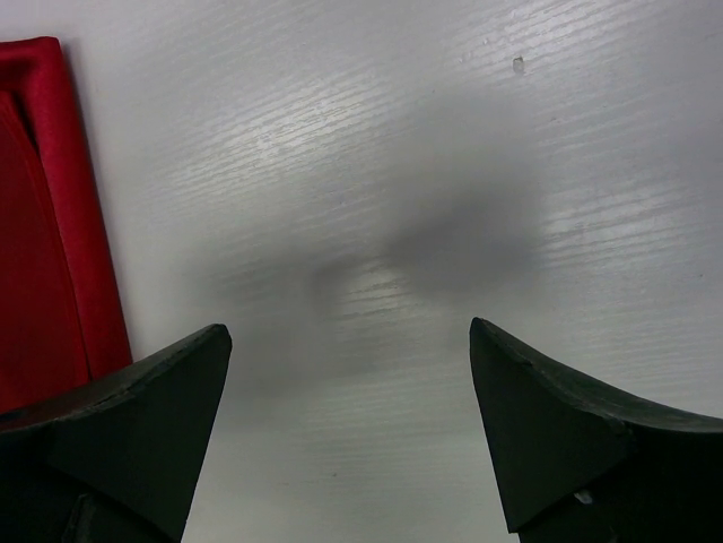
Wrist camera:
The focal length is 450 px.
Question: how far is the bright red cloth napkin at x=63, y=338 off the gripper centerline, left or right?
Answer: 15 centimeters to the left

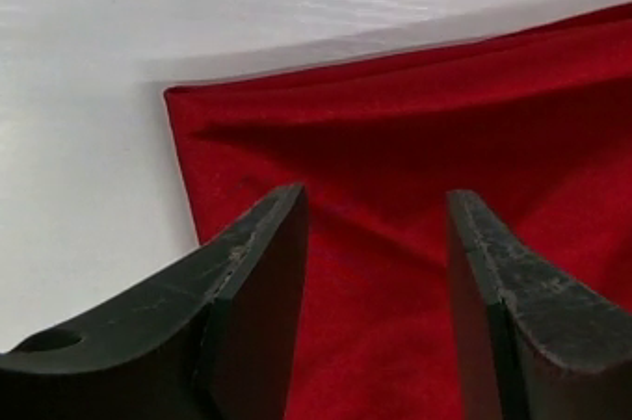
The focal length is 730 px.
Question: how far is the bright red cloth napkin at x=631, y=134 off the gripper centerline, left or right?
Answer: 9 centimeters to the right

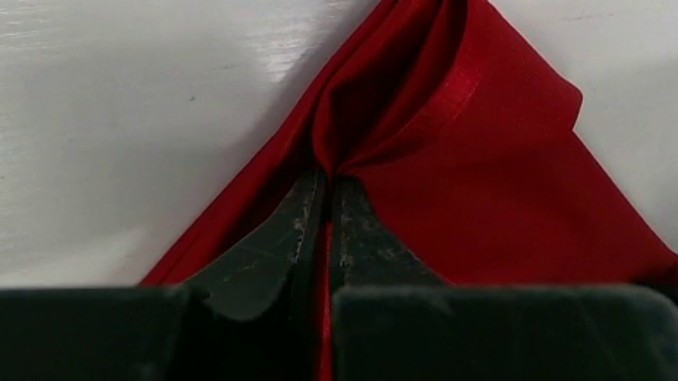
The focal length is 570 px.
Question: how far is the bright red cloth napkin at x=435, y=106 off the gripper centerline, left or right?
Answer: 3 centimeters to the right

